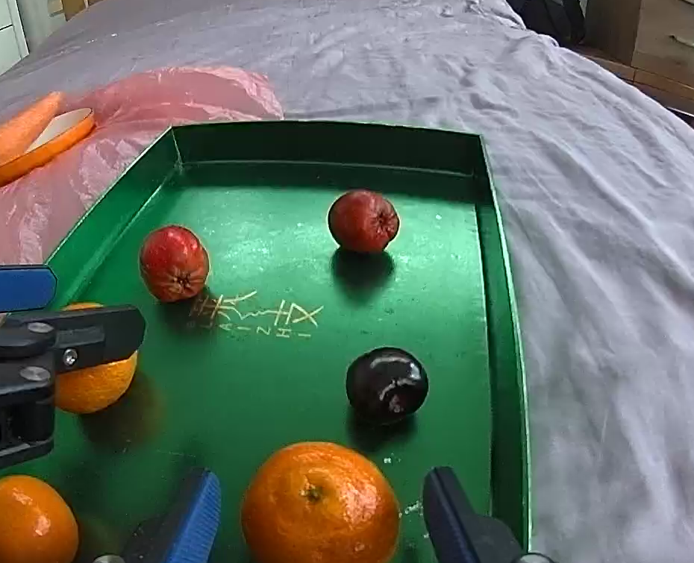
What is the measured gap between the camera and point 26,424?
74mm

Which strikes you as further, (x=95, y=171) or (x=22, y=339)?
(x=95, y=171)

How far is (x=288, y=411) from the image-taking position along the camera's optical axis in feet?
0.549

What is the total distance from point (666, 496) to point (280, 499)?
0.138 metres

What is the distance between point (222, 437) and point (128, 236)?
158 mm

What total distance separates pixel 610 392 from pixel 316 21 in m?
0.853

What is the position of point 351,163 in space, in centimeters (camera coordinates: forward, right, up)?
(31.0, 0.4, 8.2)

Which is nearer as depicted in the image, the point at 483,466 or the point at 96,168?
the point at 483,466

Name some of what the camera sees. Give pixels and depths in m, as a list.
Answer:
- wrinkled lilac sheet (671, 276): 0.207 m
- plum (385, 385): 0.152 m

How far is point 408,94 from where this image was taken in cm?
43.5

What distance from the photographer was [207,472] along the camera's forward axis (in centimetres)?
10.6

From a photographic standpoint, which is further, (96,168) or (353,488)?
(96,168)

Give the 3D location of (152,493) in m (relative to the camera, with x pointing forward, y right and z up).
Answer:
(0.140, -0.069, -0.074)

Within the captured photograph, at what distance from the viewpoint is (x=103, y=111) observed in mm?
452

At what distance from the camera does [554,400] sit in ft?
0.533

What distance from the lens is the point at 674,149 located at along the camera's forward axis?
1.145 feet

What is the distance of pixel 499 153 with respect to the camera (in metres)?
0.325

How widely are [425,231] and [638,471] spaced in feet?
0.541
